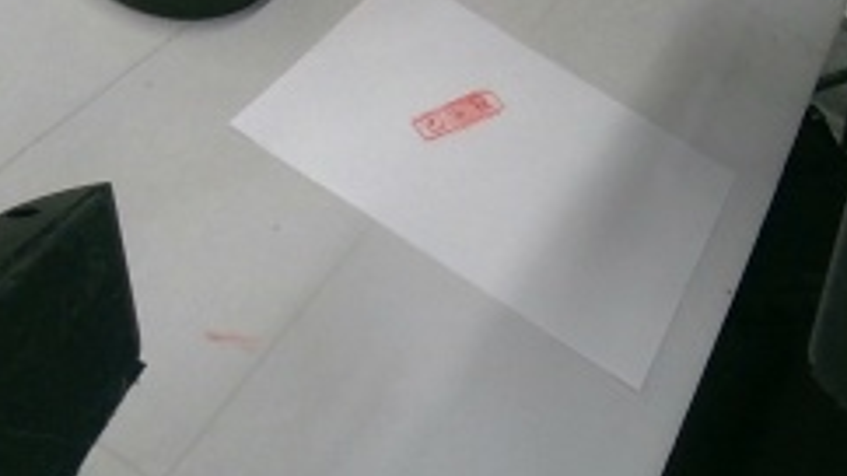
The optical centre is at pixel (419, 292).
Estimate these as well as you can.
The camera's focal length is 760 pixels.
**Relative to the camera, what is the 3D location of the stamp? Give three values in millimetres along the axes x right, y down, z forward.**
(20, -64, 262)

